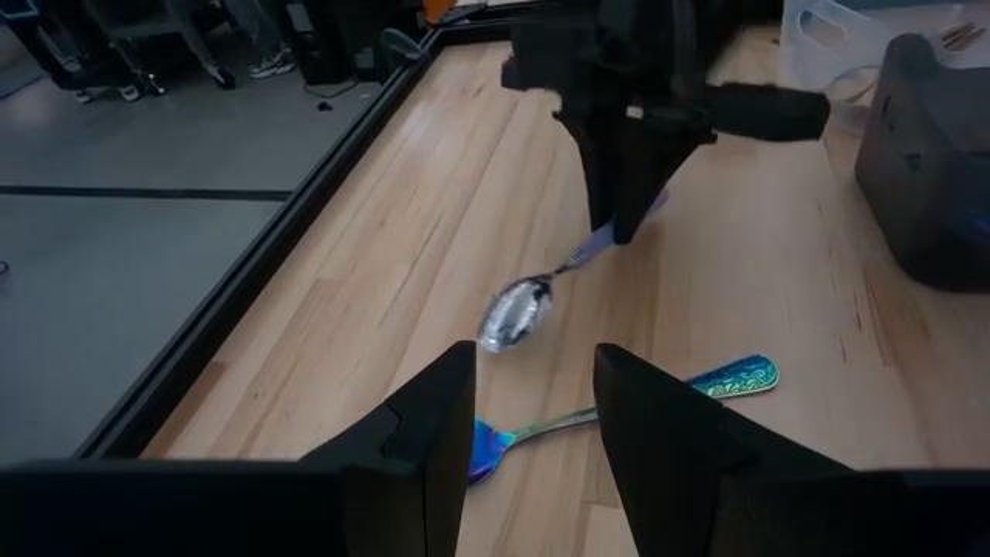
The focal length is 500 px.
- Horizontal and vertical move so the jaws point at the iridescent spoon at column 747, row 378? Roughly is fine. Write numbers in words.
- Eleven centimetres right, seven centimetres down
- Please say distance from gripper finger tip until the silver spoon at column 520, row 304. Roughly is fine. Write numbers in words.
- Seventeen centimetres
- I'd like the distance from the camera to the iridescent spoon at column 747, row 378. Roughly is fine. Write numbers in words.
- Twenty-five centimetres
